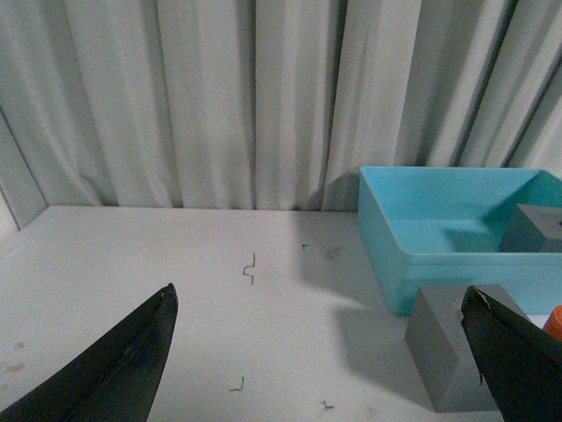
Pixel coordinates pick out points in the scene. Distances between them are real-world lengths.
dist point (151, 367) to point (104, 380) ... 0.019 m
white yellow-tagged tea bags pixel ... not found
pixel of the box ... (413, 255)
